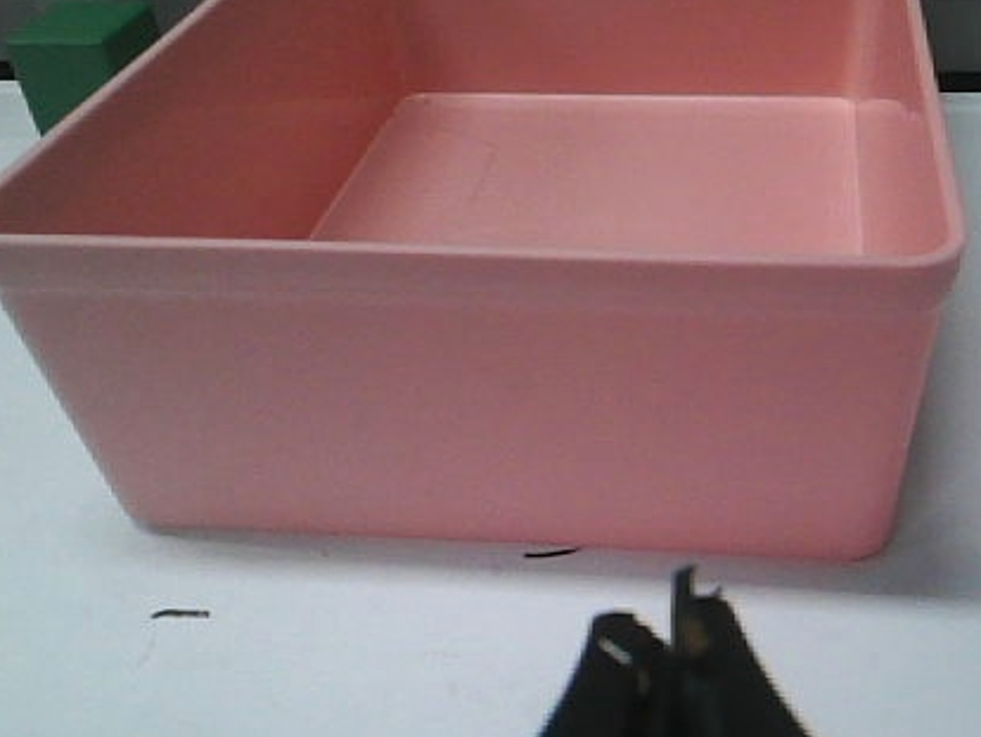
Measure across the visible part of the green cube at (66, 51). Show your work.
Real size ≈ 6.4 cm
Endpoints: (21, 89), (129, 0)
Apparent size = √((129 − 21)² + (89 − 0)²) = 140 px
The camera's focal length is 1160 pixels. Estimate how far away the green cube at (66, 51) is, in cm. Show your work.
Distance from the camera = focal length × real size ÷ apparent size = 1160 × 6.4 ÷ 140 = 53.0 cm
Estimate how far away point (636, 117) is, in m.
0.543
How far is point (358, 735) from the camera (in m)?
0.283
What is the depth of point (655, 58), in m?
0.548
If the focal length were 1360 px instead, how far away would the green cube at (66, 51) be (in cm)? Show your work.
Distance from the camera = focal length × real size ÷ apparent size = 1360 × 6.4 ÷ 140 = 62.2 cm
